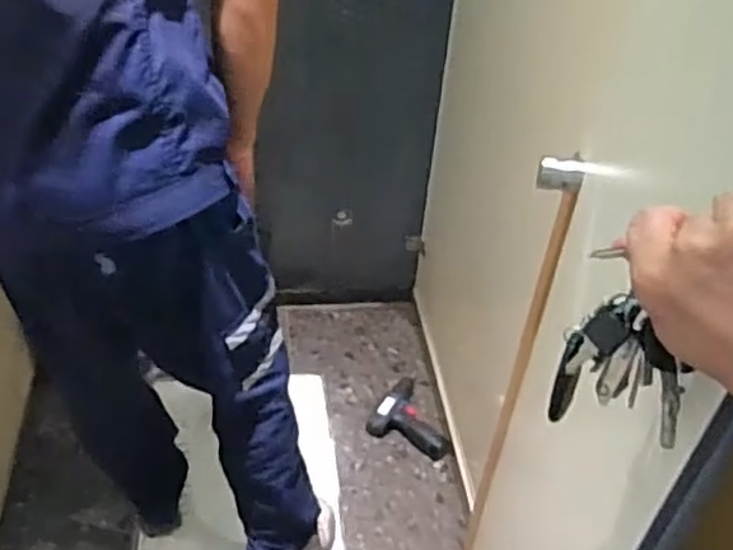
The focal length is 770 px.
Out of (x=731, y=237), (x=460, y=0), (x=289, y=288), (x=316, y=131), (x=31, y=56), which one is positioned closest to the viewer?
(x=731, y=237)

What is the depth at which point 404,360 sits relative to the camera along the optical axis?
1.79 meters

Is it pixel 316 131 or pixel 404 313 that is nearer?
pixel 316 131

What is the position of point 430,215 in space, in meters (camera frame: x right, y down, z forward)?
(0.139, -0.131, 1.755)

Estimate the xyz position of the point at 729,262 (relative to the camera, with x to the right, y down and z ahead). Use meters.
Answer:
(0.144, -0.004, 0.328)

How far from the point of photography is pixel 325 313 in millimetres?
1896

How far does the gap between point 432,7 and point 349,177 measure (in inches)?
15.65

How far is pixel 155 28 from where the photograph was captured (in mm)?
834

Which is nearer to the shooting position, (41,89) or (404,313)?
(41,89)

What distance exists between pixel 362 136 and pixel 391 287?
1.250ft

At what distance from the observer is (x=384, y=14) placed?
153.5cm

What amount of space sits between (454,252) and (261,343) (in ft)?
2.27

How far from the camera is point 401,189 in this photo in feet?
5.72

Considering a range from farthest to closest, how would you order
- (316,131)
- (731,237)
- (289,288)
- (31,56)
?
(289,288) → (316,131) → (31,56) → (731,237)

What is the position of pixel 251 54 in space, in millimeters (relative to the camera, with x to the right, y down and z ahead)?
(-146, -277, 965)

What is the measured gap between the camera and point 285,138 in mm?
1675

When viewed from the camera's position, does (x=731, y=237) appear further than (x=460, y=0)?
No

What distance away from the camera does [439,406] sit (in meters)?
1.67

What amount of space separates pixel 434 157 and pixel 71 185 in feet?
3.17

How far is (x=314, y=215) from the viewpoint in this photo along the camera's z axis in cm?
177.6

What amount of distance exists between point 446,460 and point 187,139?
947 millimetres

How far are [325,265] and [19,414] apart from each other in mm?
763

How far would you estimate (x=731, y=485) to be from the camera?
445 millimetres
